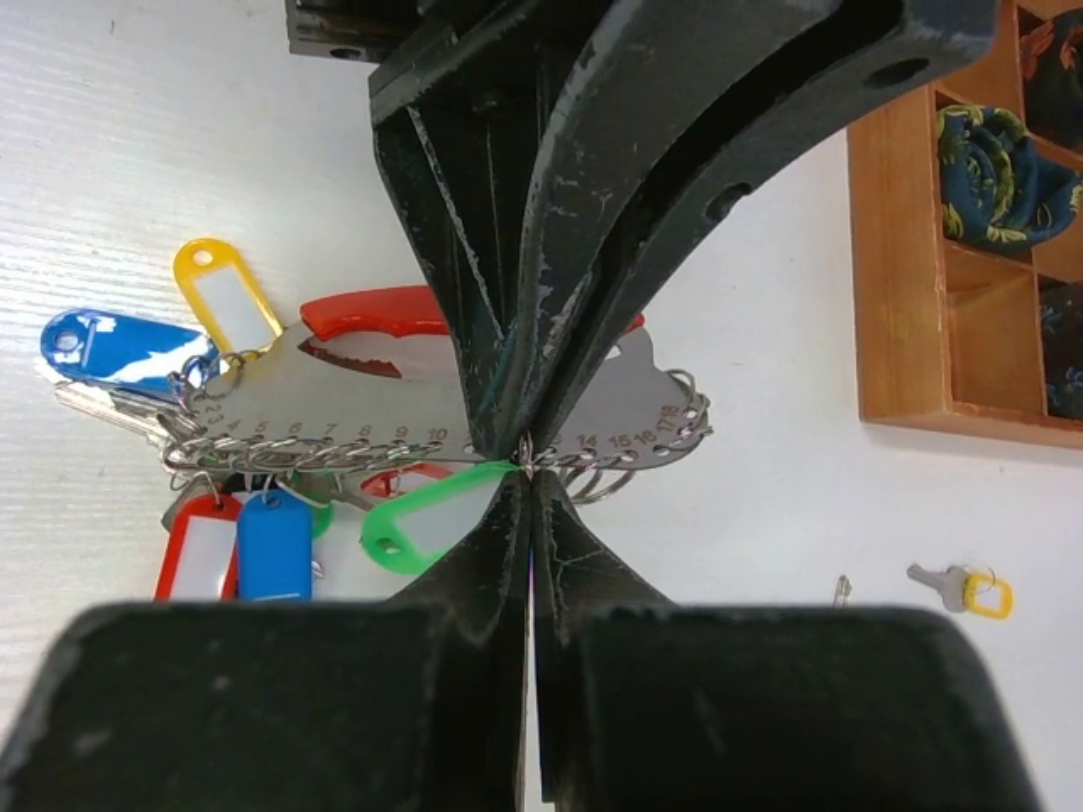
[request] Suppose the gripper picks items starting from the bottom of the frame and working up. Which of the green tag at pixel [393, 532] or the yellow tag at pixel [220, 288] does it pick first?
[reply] the green tag
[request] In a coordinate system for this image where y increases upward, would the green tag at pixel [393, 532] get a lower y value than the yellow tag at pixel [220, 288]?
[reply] yes
